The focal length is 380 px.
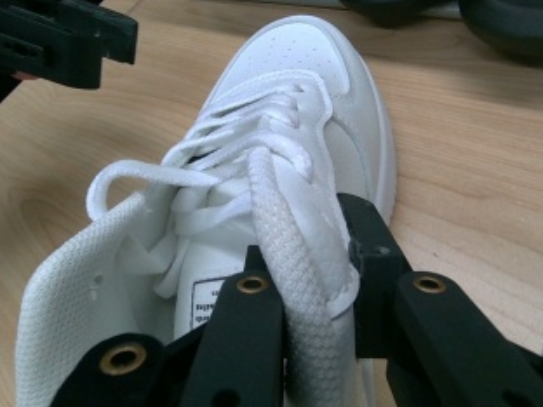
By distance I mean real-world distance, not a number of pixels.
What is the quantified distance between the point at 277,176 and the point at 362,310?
0.037 meters

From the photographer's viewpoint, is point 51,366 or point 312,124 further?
point 312,124

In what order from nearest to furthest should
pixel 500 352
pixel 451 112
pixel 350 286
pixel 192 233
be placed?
pixel 500 352
pixel 350 286
pixel 192 233
pixel 451 112

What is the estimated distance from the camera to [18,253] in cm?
27.3

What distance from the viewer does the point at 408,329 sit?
64 mm

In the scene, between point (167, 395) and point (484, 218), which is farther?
point (484, 218)

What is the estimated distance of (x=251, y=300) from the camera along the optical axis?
2.73 inches

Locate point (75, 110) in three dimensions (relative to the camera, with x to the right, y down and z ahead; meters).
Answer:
(-0.175, -0.083, 0.345)

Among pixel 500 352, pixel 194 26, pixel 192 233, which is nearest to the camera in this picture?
pixel 500 352

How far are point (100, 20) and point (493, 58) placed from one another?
208mm

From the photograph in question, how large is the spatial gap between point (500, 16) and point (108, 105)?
290 millimetres

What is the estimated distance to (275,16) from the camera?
0.297 meters

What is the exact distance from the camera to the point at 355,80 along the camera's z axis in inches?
6.50

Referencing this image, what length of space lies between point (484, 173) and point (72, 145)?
0.993 feet

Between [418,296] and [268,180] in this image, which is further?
[268,180]

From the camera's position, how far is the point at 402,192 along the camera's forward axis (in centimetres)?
18.0

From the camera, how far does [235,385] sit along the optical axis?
0.051 meters

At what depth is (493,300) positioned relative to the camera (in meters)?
0.142

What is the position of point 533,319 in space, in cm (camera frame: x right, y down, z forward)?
(9.6, 4.2, 13.3)

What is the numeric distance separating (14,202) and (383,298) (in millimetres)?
323

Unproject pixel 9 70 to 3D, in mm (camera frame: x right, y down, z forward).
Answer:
(-115, -59, 171)

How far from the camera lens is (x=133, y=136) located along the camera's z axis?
0.952 ft

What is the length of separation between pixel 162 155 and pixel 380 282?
0.217 m
